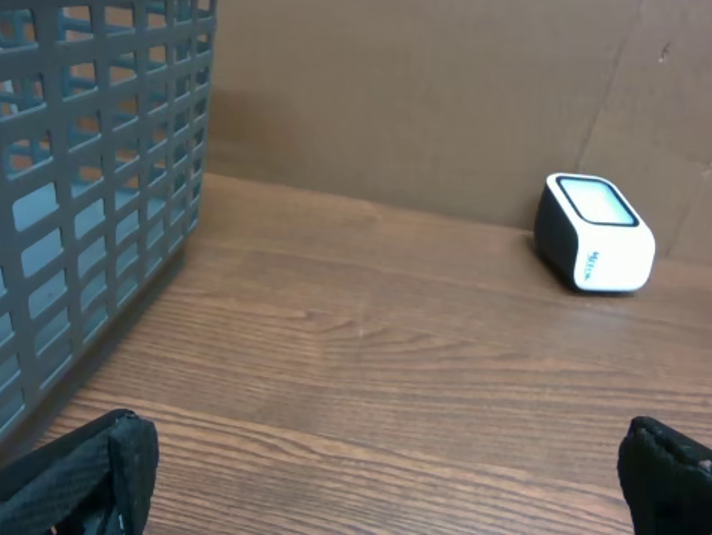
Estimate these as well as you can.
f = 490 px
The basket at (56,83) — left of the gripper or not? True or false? true
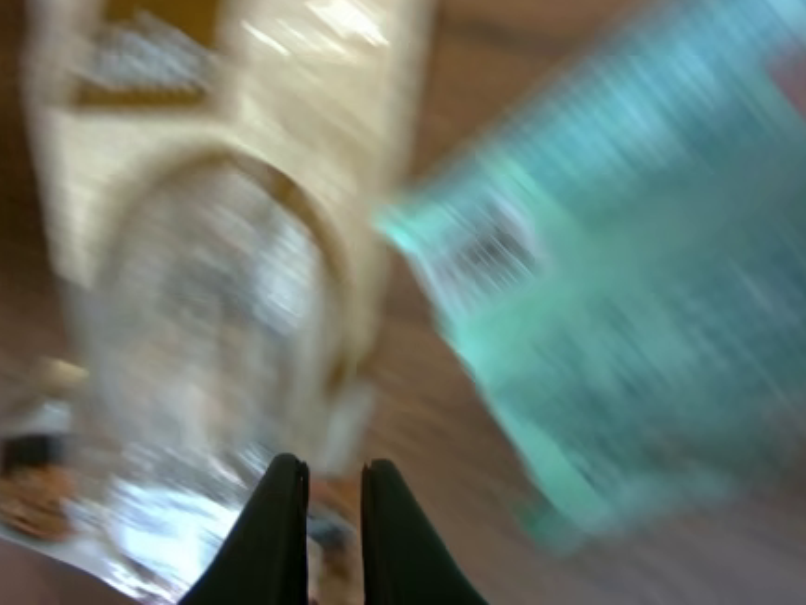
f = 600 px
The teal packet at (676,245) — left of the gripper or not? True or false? false
